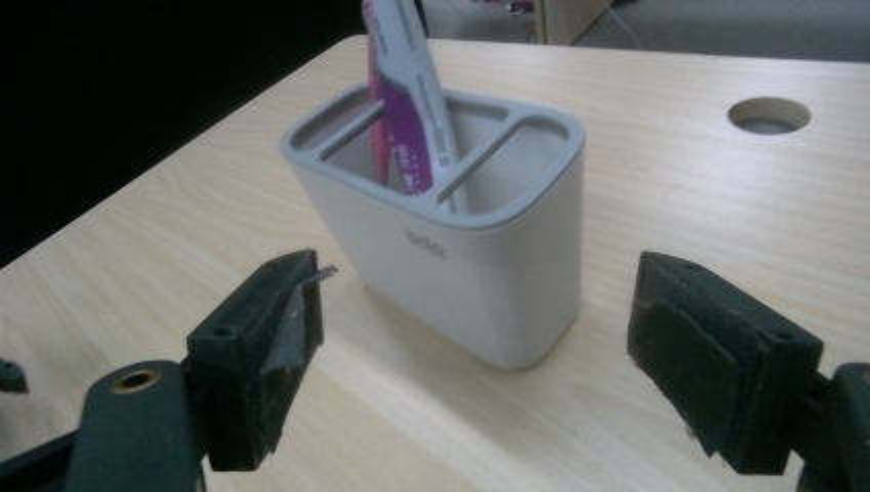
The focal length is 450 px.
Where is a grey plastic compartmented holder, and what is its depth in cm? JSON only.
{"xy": [452, 220], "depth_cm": 15.7}
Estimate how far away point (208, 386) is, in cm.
6.6
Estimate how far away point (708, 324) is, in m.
0.075
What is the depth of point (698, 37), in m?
1.605
